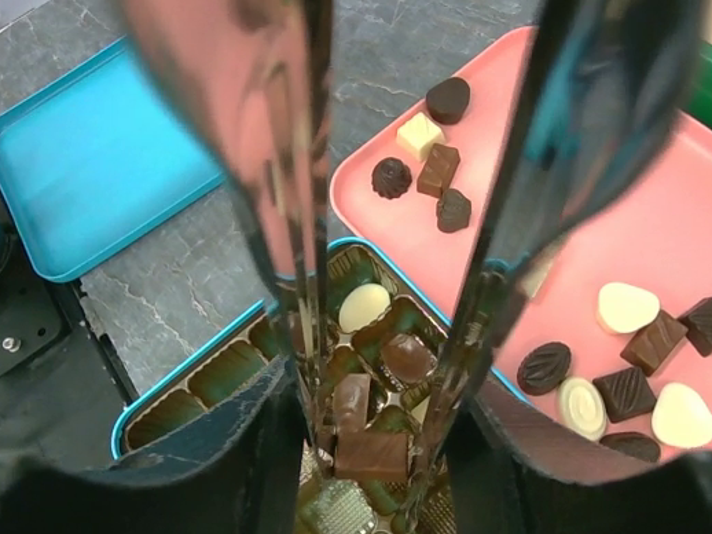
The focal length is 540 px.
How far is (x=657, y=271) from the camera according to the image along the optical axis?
0.324m

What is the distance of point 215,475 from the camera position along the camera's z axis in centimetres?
6.7

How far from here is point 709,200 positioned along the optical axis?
1.096 feet

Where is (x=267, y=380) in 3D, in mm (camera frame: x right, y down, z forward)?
(-19, 24, 115)

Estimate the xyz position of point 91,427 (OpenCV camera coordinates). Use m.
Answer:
(-0.174, 0.105, 0.356)

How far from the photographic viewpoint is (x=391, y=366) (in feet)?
1.041

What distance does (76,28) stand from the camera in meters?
0.520

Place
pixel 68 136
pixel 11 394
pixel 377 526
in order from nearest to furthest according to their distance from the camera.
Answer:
pixel 377 526, pixel 11 394, pixel 68 136

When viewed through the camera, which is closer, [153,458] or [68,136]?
[153,458]

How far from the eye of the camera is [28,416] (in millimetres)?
366

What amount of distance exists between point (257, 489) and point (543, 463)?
4.6 centimetres

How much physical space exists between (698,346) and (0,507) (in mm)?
344

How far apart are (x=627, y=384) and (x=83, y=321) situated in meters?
0.363

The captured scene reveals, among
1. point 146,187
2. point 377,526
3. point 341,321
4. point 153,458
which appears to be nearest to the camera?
point 153,458

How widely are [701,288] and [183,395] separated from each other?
0.314 meters

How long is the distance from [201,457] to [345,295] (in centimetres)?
26.2

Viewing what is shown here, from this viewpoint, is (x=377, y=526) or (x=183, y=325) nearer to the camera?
(x=377, y=526)

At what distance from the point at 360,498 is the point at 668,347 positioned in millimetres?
194

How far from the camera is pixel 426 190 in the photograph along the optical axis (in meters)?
0.371

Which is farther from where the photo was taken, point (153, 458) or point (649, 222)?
point (649, 222)

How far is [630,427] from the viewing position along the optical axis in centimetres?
29.1

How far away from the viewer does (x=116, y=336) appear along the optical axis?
0.382 meters

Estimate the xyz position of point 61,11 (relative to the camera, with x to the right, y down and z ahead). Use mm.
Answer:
(-284, -246, 533)
